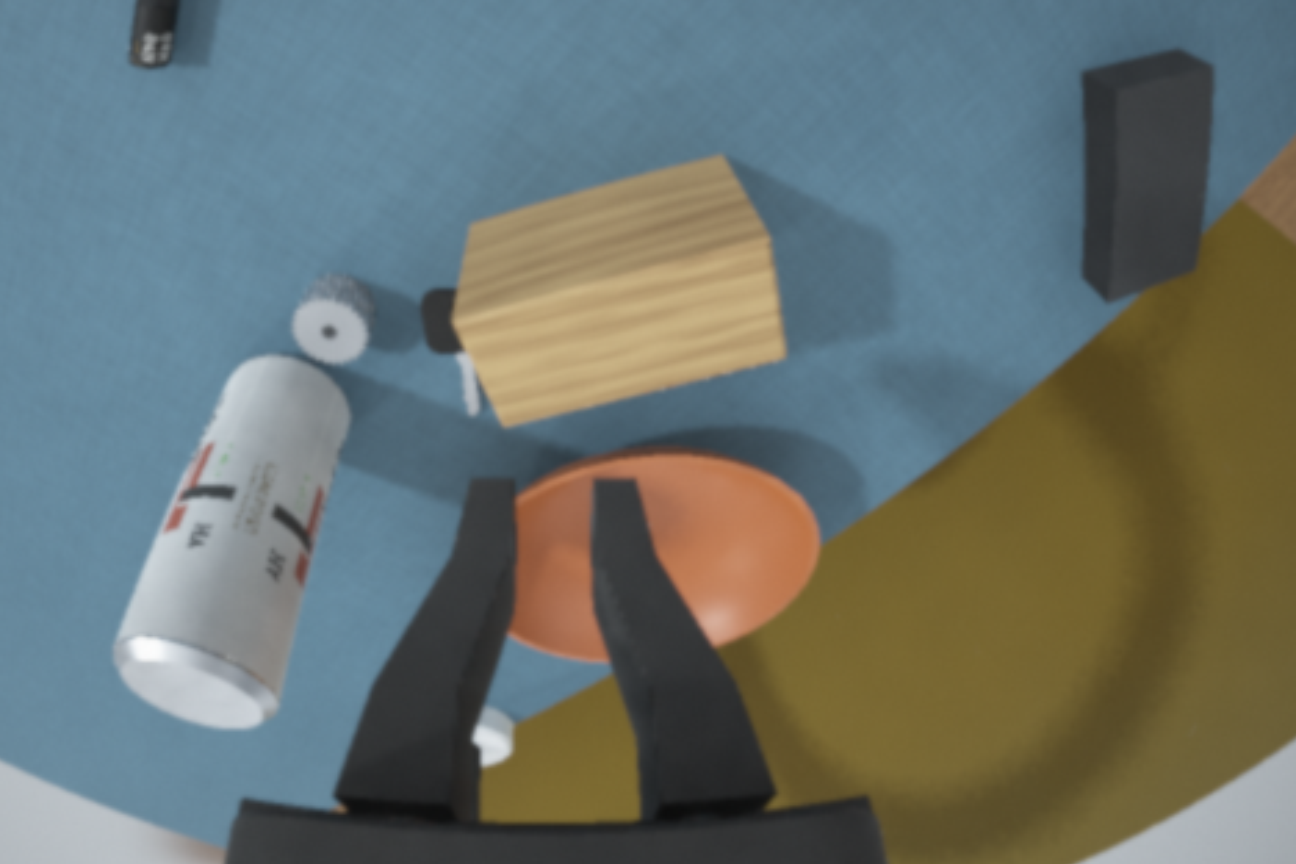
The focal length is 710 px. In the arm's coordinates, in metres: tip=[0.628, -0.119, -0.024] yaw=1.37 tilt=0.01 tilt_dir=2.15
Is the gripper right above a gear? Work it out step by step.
Gear: at (333, 319)
Going straight down, the gripper lands at: (550, 318)
Offset right in the image ≈ -0.074 m
Offset up in the image ≈ -0.028 m
Image right, in the arm's axes = (cos(yaw), sin(yaw)) = (cos(1.37), sin(1.37)) = (0.199, 0.980)
Image up, in the arm's axes = (-sin(yaw), cos(yaw)) = (-0.980, 0.199)
Move = offset right × image right + offset up × image up = -0.074 × (0.199, 0.980) + (-0.028) × (-0.980, 0.199) = (0.013, -0.078) m
New position = tip + move = (0.628, -0.119) + (0.013, -0.078) = (0.641, -0.197) m
Distance to move = √(0.013² + (-0.078)²) = 0.079 m
Lined up (within 0.02 m)? 0.079 ≥ 0.02, so no
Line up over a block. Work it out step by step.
Block: at (618, 292)
Going straight down, the gripper lands at: (550, 318)
Offset right in the image ≈ 0.018 m
Offset up in the image ≈ 0.009 m
Image right, in the arm's axes = (cos(yaw), sin(yaw)) = (cos(1.37), sin(1.37)) = (0.199, 0.980)
Image up, in the arm's axes = (-sin(yaw), cos(yaw)) = (-0.980, 0.199)
Move = offset right × image right + offset up × image up = 0.018 × (0.199, 0.980) + 0.009 × (-0.980, 0.199) = (-0.005, 0.019) m
New position = tip + move = (0.628, -0.119) + (-0.005, 0.019) = (0.623, -0.100) m
Distance to move = √((-0.005)² + 0.019²) = 0.01965 m
Already lined up (within 0.02 m)? 0.01965 < 0.02, so yes
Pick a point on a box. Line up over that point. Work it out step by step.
Box: at (1145, 170)
Going straight down, the gripper lands at: (550, 318)
Offset right in the image ≈ 0.215 m
Offset up in the image ≈ 0.047 m
Image right, in the arm's axes = (cos(yaw), sin(yaw)) = (cos(1.37), sin(1.37)) = (0.199, 0.980)
Image up, in the arm's axes = (-sin(yaw), cos(yaw)) = (-0.980, 0.199)
Move = offset right × image right + offset up × image up = 0.215 × (0.199, 0.980) + 0.047 × (-0.980, 0.199) = (-0.003, 0.220) m
New position = tip + move = (0.628, -0.119) + (-0.003, 0.220) = (0.625, 0.101) m
Distance to move = √((-0.003)² + 0.220²) = 0.220 m
Already lined up (within 0.02 m)? 0.220 ≥ 0.02, so no
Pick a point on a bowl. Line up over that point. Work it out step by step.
Bowl: at (696, 530)
Going straight down, the gripper lands at: (550, 318)
Offset right in the image ≈ 0.070 m
Offset up in the image ≈ -0.159 m
Image right, in the arm's axes = (cos(yaw), sin(yaw)) = (cos(1.37), sin(1.37)) = (0.199, 0.980)
Image up, in the arm's axes = (-sin(yaw), cos(yaw)) = (-0.980, 0.199)
Move = offset right × image right + offset up × image up = 0.070 × (0.199, 0.980) + (-0.159) × (-0.980, 0.199) = (0.170, 0.037) m
New position = tip + move = (0.628, -0.119) + (0.170, 0.037) = (0.798, -0.082) m
Distance to move = √(0.170² + 0.037²) = 0.174 m
Already lined up (within 0.02 m)? 0.174 ≥ 0.02, so no
